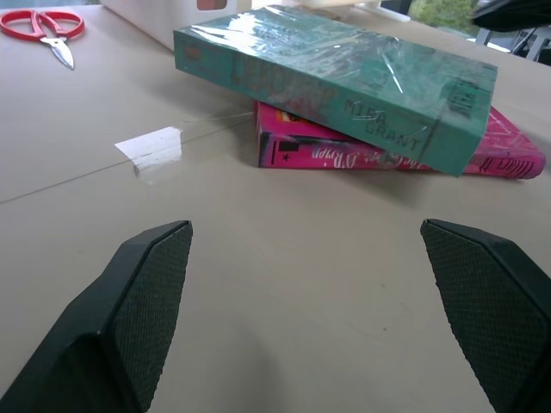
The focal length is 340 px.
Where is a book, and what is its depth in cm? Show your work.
Location: (345, 77)
Opposite edges: (173, 34), (485, 123)
Size in pixels = sqrt((485 - 173)^2 + (123 - 34)^2) = 324 px
Real size: about 22.8 cm
Depth = focal length * real size / size in pixels = 340 * 22.8 / 324 = 23.9 cm
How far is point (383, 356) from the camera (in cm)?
14.7
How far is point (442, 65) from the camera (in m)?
0.271
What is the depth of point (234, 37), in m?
0.262
